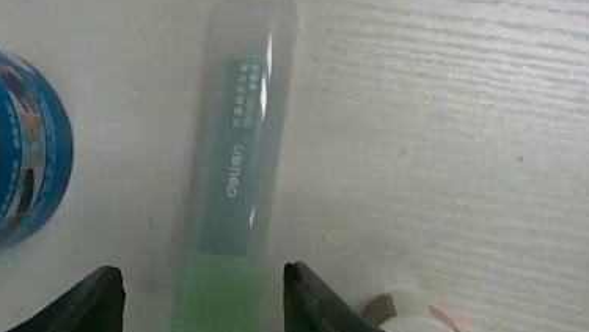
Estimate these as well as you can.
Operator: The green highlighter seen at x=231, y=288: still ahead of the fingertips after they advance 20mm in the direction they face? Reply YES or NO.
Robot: NO.
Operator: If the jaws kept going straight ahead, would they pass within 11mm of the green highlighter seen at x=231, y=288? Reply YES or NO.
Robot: NO.
